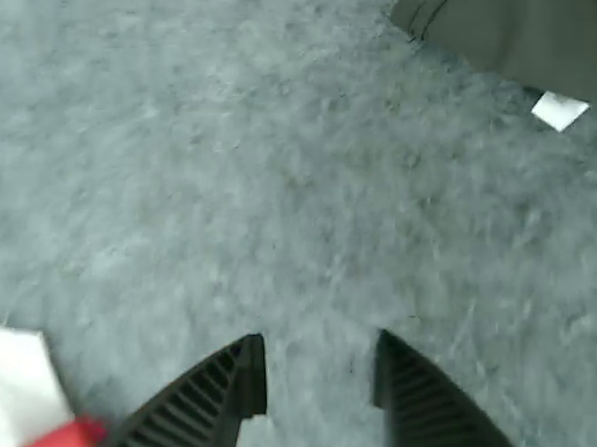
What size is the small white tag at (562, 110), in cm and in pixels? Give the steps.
Real size ≈ 1.7 cm
Endpoints: (542, 96), (575, 119)
Size in pixels = √((575 − 542)² + (119 − 96)²) = 40 px
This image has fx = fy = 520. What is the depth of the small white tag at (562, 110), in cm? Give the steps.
Depth = focal length × real size ÷ size in pixels = 520 × 1.7 ÷ 40 = 22.1 cm
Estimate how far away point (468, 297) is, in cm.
22.5
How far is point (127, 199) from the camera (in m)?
0.247
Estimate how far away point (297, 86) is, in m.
0.238
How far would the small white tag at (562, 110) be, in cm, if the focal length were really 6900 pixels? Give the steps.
Depth = focal length × real size ÷ size in pixels = 6900 × 1.7 ÷ 40 = 293.2 cm
